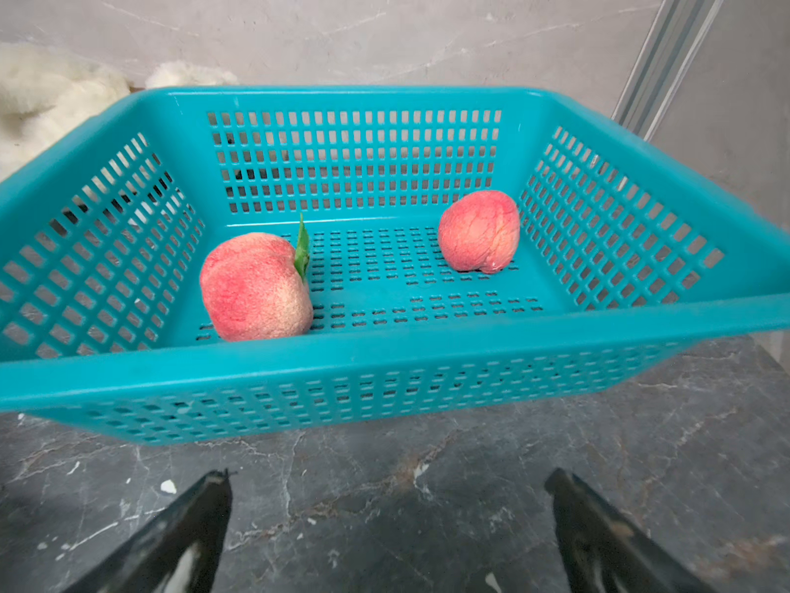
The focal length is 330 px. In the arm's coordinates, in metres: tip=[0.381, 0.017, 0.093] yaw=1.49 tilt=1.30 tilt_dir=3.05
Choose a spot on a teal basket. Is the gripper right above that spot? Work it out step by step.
Teal basket: pixel (648, 266)
Going straight down, the gripper lands at: (390, 561)
Gap right in the image: about 0.150 m
Gap up in the image: about 0.122 m
Image right, in the arm's axes = (cos(yaw), sin(yaw)) = (cos(1.49), sin(1.49)) = (0.081, 0.997)
Image up, in the arm's axes = (-sin(yaw), cos(yaw)) = (-0.997, 0.081)
Move = gap right * image right + gap up * image up = 0.150 * (0.081, 0.997) + 0.122 * (-0.997, 0.081) = (-0.109, 0.159) m
New position = tip + move = (0.381, 0.017) + (-0.109, 0.159) = (0.272, 0.176) m
Distance to move = sqrt((-0.109)^2 + 0.159^2) = 0.193 m
Lined up (within 0.02 m)? 0.193 >= 0.02, so no
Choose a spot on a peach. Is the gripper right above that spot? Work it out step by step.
Peach: pixel (477, 233)
Going straight down, the gripper lands at: (390, 561)
Gap right in the image: about 0.058 m
Gap up in the image: about 0.171 m
Image right, in the arm's axes = (cos(yaw), sin(yaw)) = (cos(1.49), sin(1.49)) = (0.081, 0.997)
Image up, in the arm's axes = (-sin(yaw), cos(yaw)) = (-0.997, 0.081)
Move = gap right * image right + gap up * image up = 0.058 * (0.081, 0.997) + 0.171 * (-0.997, 0.081) = (-0.166, 0.072) m
New position = tip + move = (0.381, 0.017) + (-0.166, 0.072) = (0.215, 0.089) m
Distance to move = sqrt((-0.166)^2 + 0.072^2) = 0.181 m
Lined up (within 0.02 m)? 0.181 >= 0.02, so no
